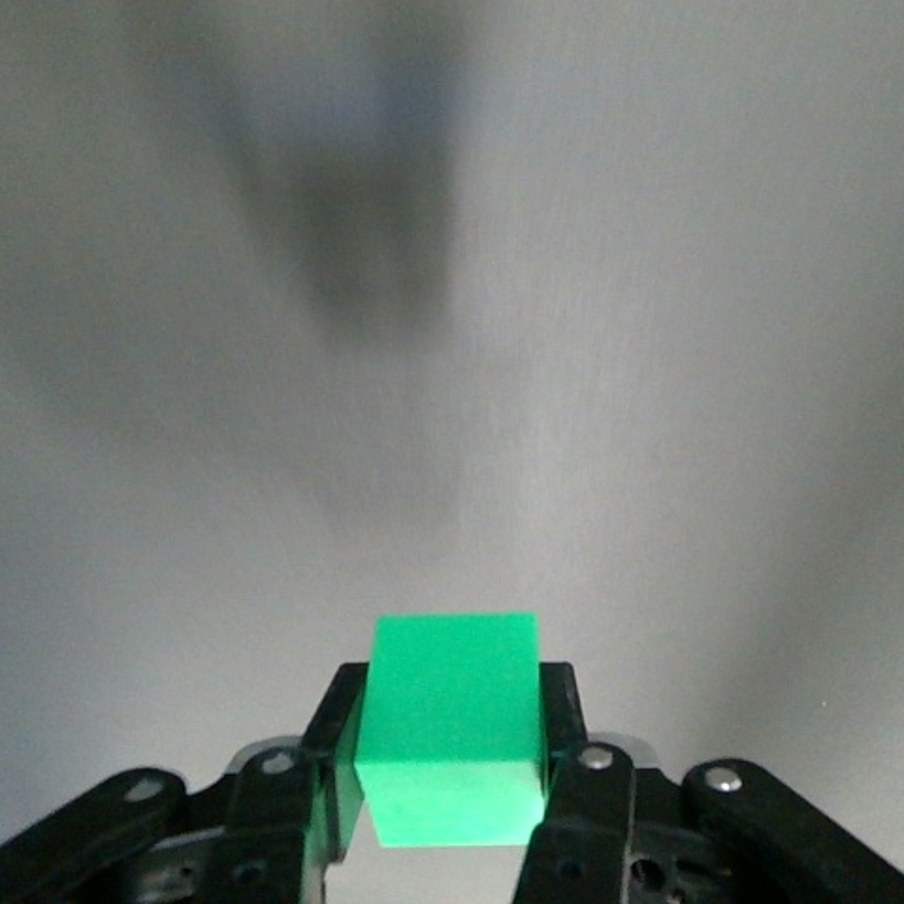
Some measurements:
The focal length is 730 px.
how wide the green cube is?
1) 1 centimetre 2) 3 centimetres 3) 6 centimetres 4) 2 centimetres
2
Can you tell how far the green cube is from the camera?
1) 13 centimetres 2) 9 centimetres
1
